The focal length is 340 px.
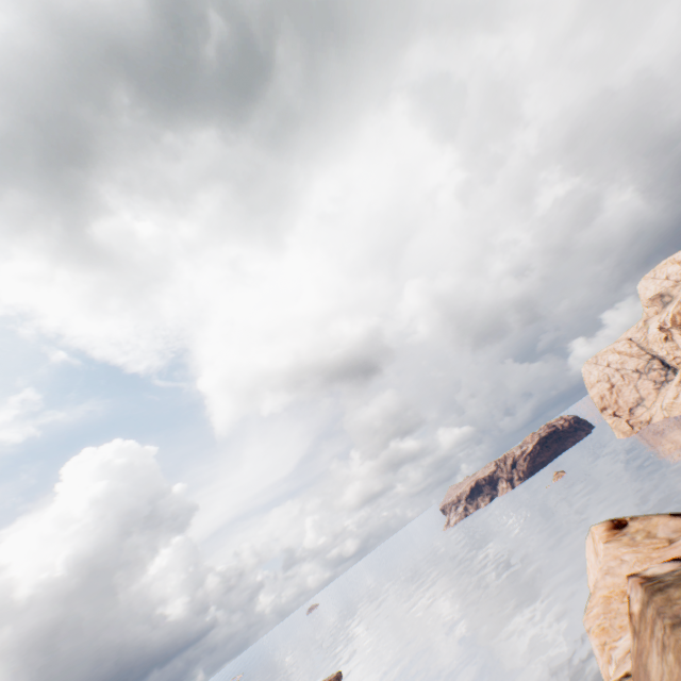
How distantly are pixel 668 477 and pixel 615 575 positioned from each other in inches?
3286

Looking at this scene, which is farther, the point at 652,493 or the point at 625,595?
the point at 652,493

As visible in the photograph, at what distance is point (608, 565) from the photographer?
16344 mm

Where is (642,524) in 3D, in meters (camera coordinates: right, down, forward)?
(16.40, 9.98, 18.52)

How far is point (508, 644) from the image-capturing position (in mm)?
57375

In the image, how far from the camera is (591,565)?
22344 mm

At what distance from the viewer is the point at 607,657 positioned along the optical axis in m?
12.6

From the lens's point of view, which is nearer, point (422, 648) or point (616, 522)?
point (616, 522)

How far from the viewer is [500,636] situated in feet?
200

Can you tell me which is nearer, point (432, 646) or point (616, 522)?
point (616, 522)

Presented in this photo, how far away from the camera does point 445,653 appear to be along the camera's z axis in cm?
6875

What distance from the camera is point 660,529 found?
16.8 metres

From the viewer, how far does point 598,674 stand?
132ft

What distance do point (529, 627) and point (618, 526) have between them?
184 ft

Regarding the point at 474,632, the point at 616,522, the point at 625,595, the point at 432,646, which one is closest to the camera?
the point at 625,595

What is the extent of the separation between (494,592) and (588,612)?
82.9m

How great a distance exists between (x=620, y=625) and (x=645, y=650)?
466 inches

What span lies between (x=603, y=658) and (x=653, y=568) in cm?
1047

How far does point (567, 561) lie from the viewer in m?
69.4

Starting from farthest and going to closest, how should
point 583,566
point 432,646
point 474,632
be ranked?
point 432,646 > point 474,632 > point 583,566

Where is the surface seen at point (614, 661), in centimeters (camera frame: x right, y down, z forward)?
(945, 1106, 1174)

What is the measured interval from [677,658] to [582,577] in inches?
3061

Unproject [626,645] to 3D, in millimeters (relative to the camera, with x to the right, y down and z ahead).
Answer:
(9872, 10534, 11766)
